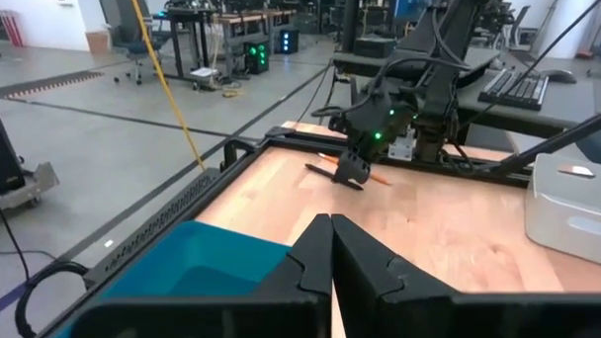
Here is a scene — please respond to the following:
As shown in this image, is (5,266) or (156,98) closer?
(5,266)

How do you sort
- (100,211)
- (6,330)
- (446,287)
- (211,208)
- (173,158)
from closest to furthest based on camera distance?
(446,287), (211,208), (6,330), (100,211), (173,158)

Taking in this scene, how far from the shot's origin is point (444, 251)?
1.554 ft

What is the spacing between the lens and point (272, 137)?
0.792 meters

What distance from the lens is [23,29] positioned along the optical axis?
5.356 m

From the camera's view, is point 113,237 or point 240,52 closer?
point 113,237

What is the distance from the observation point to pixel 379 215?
1.804 feet

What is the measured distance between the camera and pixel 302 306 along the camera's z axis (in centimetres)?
3.4

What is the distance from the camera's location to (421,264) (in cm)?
45.0

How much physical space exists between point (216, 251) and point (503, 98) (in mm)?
883

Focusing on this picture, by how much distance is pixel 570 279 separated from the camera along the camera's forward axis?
0.429m

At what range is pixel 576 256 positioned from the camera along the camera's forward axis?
0.468 metres

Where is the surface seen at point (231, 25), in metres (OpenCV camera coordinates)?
(-0.996, -2.081, 4.655)

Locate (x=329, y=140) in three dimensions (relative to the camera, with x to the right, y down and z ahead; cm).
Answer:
(7.1, -6.9, 78.8)

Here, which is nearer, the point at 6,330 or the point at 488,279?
the point at 488,279

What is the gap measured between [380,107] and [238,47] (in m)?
4.791

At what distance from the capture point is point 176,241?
40.3 centimetres

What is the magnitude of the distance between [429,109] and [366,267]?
0.614 meters

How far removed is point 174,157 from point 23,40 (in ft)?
16.798

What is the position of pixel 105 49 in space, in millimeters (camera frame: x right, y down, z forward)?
(-3262, -1988, 5350)

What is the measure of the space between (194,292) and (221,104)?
358.5 centimetres

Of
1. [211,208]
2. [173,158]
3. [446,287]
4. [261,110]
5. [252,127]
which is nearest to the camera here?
[446,287]

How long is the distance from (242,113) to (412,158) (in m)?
3.011
